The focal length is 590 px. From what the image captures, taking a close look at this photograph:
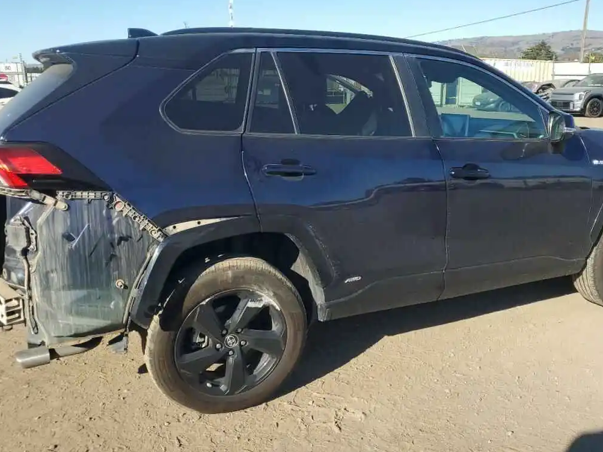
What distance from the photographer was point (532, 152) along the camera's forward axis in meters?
3.74

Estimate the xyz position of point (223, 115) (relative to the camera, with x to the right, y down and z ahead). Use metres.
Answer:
(-0.39, -0.56, 2.99)

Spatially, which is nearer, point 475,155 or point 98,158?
point 98,158

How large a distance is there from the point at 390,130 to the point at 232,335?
1433 mm

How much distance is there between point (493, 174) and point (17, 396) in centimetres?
301

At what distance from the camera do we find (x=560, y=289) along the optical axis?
4859 mm

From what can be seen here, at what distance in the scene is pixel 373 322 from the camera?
14.1 feet

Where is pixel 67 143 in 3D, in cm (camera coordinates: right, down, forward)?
(-103, -36, 266)

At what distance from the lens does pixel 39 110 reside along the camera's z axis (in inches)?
107

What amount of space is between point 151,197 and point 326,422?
4.81 feet

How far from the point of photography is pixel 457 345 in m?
3.90

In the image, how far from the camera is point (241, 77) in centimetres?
306

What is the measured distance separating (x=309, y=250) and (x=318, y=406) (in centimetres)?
88

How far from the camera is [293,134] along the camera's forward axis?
3.09 m

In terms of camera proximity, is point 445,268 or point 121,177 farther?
point 445,268

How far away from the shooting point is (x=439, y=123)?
3500 millimetres

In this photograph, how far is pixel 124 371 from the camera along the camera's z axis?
3.64 metres

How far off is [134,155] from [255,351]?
48.4 inches

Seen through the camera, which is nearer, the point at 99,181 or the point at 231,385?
the point at 99,181

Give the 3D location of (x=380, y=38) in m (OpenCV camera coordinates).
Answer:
(0.48, -1.14, 3.54)

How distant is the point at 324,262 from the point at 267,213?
0.45 metres
